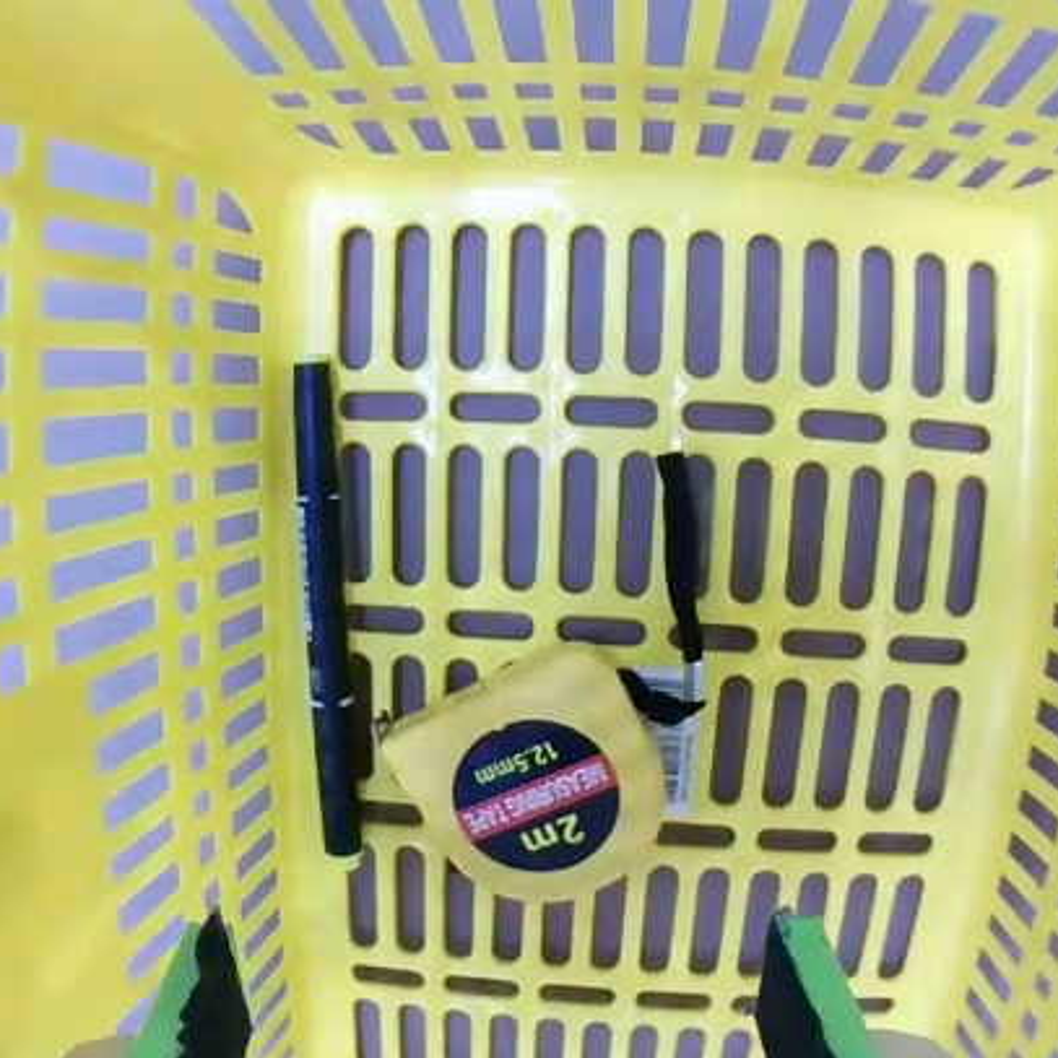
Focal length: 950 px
Q1. What's the minimum gripper opening that fits around the tape measure at pixel x=534, y=773?
(A) 11 cm
(B) 22 cm
(C) 6 cm
A1. (C) 6 cm

Q2. What is the depth value of the basket at pixel x=950, y=274?
(A) 5 cm
(B) 10 cm
(C) 20 cm
(D) 40 cm
A2. (C) 20 cm

Q3. Looking at this photo, what's the depth of the small barcode sticker at pixel x=679, y=739?
(A) 13 cm
(B) 23 cm
(C) 76 cm
(D) 42 cm
A3. (B) 23 cm

Q4. Tell me how far it is between the basket at pixel x=950, y=274 and the tape measure at pixel x=534, y=773.
(A) 8 cm
(B) 4 cm
(C) 16 cm
(D) 2 cm
A4. (C) 16 cm

